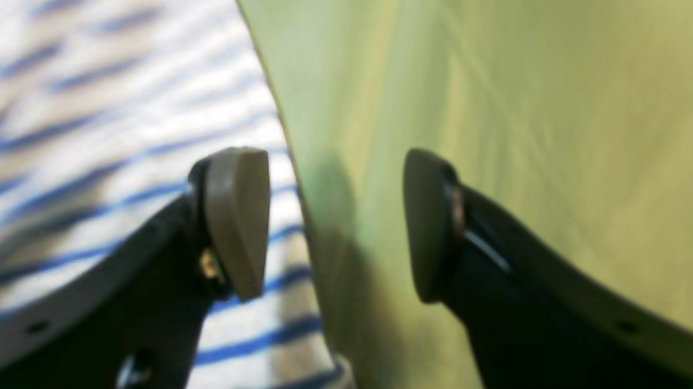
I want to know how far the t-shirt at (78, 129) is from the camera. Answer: The camera is separated from the t-shirt at (78, 129) by 0.162 metres.
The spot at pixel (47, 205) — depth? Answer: The camera is separated from the spot at pixel (47, 205) by 0.153 metres.
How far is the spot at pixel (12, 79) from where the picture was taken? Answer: Measured from the camera, the spot at pixel (12, 79) is 0.169 metres away.
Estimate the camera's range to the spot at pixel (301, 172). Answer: From the viewpoint of this photo, the spot at pixel (301, 172) is 0.154 metres away.
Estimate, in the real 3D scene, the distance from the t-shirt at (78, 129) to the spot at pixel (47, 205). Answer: The spot at pixel (47, 205) lies at a distance from the t-shirt at (78, 129) of about 0.036 metres.
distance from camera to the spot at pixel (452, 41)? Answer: The depth of the spot at pixel (452, 41) is 0.168 metres.
